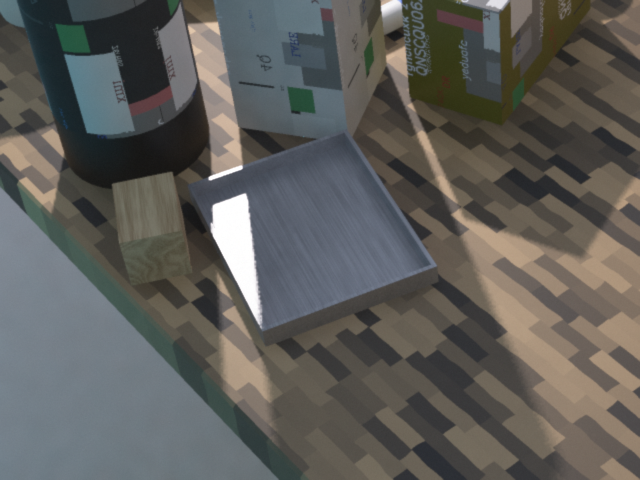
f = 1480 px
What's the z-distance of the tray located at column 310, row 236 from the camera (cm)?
81.2
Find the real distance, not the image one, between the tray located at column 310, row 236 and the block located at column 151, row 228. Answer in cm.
8.8
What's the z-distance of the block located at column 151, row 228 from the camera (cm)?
78.7
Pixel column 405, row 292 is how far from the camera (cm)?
77.8
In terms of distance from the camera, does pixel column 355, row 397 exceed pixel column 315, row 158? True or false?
False.
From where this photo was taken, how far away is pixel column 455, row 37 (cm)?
83.5
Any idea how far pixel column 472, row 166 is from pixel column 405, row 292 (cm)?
10.3
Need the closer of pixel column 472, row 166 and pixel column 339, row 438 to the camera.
pixel column 339, row 438
